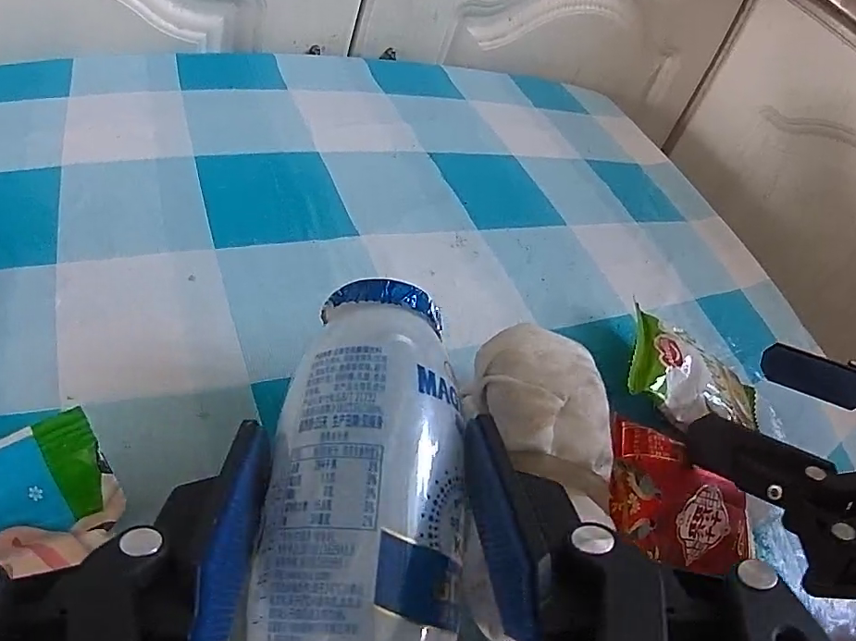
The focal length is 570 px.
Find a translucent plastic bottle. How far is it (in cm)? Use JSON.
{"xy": [367, 482], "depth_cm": 8.9}
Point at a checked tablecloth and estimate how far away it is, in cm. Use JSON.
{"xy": [238, 204], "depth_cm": 21.4}
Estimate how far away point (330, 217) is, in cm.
22.3
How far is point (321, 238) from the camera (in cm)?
21.4
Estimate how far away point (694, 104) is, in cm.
52.4
